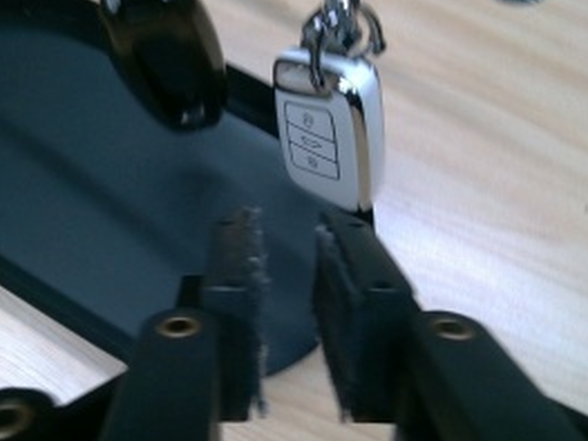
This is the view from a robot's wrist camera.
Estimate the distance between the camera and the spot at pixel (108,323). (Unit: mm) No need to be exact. 241 mm
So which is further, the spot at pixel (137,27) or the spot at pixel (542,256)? The spot at pixel (542,256)
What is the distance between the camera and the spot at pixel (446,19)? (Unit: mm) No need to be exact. 308 mm
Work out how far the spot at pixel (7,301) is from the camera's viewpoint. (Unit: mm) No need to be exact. 243 mm
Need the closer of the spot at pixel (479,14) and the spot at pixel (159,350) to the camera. The spot at pixel (159,350)
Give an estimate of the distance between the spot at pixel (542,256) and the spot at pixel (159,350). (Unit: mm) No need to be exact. 248 mm
